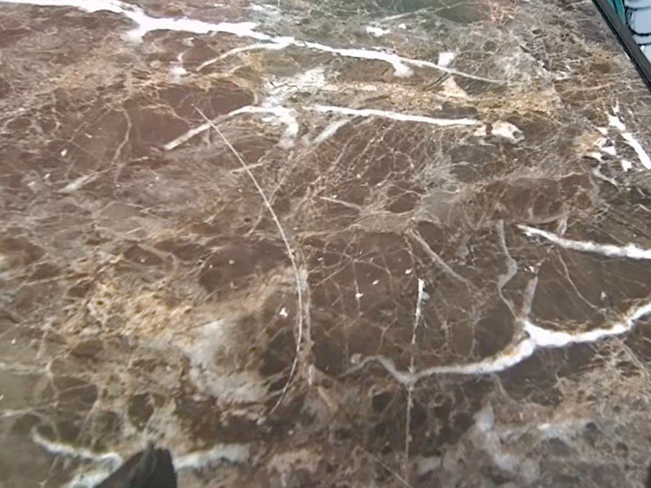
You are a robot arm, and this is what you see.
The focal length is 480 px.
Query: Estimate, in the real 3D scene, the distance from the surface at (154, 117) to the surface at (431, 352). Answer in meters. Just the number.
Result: 0.151
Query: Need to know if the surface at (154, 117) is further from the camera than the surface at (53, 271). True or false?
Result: True.
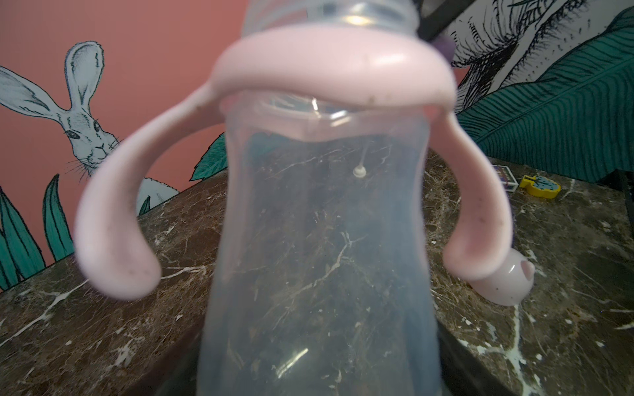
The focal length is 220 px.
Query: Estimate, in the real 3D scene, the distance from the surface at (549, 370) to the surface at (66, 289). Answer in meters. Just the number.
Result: 0.636
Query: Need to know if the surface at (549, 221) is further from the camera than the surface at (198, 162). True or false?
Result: False.
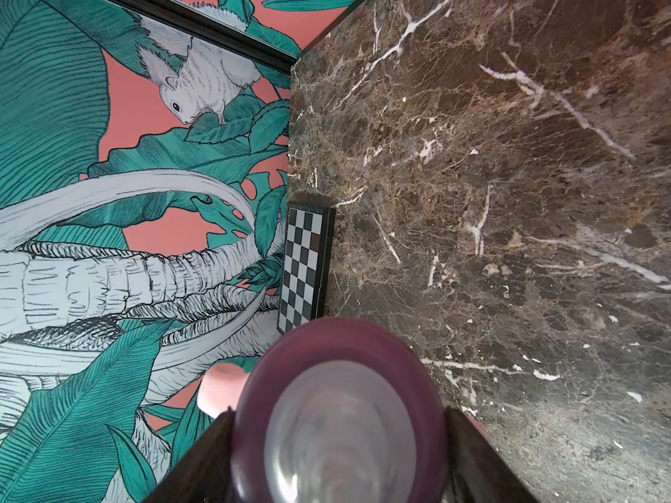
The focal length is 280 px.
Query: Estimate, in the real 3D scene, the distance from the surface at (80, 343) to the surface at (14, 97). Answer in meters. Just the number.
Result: 0.392
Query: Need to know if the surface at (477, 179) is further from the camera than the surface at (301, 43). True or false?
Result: False.
